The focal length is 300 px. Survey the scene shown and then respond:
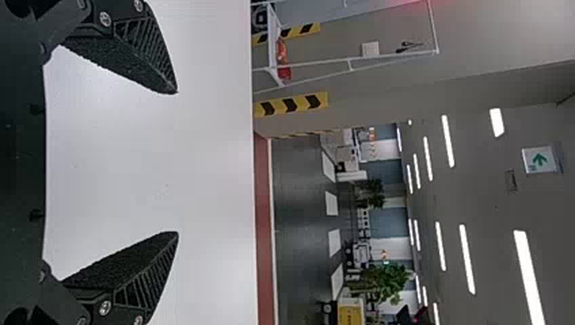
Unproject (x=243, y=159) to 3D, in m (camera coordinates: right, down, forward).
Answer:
(-0.108, -0.005, 0.655)

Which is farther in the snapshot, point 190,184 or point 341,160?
point 341,160

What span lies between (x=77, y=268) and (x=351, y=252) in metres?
9.555

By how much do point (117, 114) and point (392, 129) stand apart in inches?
428.93

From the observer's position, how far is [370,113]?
8.356ft

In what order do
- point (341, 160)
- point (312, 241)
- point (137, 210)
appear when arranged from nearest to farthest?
point (137, 210)
point (312, 241)
point (341, 160)

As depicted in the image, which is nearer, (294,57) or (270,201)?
(294,57)

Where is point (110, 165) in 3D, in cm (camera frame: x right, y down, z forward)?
(-19.9, 0.5, 32.0)

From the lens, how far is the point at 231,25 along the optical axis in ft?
2.164

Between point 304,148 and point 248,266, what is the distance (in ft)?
14.786

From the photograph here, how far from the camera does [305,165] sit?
5.106 meters

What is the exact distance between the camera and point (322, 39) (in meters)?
2.375

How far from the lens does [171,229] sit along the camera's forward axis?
405 mm

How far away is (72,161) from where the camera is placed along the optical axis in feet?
0.921

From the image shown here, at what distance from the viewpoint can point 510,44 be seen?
77.14 inches

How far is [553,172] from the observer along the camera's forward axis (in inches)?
100.72

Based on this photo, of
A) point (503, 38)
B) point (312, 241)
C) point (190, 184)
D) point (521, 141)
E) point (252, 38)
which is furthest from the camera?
point (312, 241)

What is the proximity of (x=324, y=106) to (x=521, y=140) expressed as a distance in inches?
95.41

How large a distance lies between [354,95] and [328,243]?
4866mm

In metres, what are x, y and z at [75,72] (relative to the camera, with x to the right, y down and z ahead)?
(-0.217, -0.089, 0.293)

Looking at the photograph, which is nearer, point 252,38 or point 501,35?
point 501,35

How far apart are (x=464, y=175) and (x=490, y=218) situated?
123.5 cm

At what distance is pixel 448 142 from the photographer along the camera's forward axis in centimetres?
593.4
